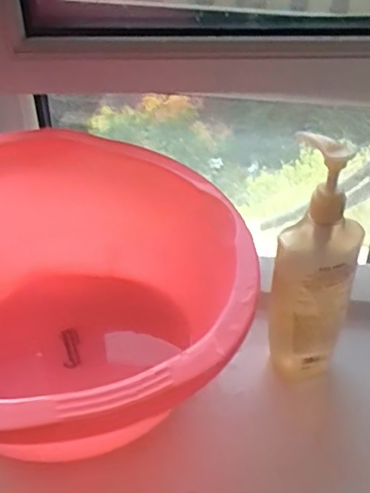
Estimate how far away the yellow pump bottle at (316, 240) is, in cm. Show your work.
Opposite edges: (339, 142), (294, 379)
Actual span ≈ 23.6 cm
Apparent span = √((339 - 294)² + (379 - 142)²) = 241 px
Focal length ≈ 600 px
Distance from the camera = focal length × actual span / apparent span = 600 × 23.6 / 241 = 58.8 cm
